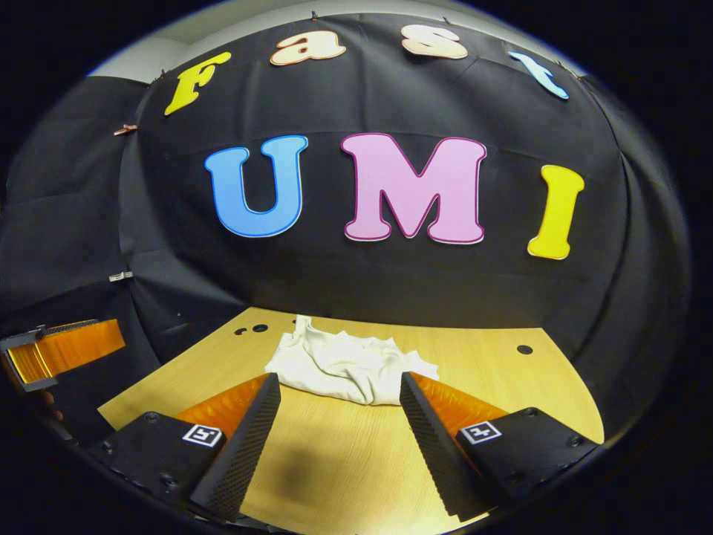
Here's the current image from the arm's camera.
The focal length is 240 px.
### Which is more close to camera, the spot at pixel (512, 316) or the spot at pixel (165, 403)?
the spot at pixel (165, 403)

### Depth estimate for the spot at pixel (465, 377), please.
roughly 19.0 inches

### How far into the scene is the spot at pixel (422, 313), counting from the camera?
roughly 26.7 inches

